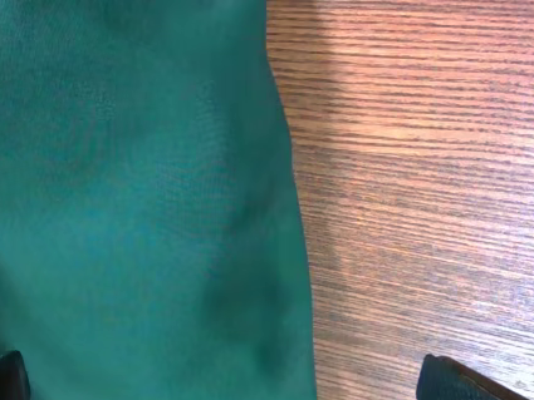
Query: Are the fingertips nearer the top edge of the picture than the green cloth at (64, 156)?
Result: No.
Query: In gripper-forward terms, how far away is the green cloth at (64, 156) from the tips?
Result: 11.1 cm forward.
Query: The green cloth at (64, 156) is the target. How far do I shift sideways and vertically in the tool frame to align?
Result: It's 7.8 cm left and 2.2 cm up in the gripper's frame.
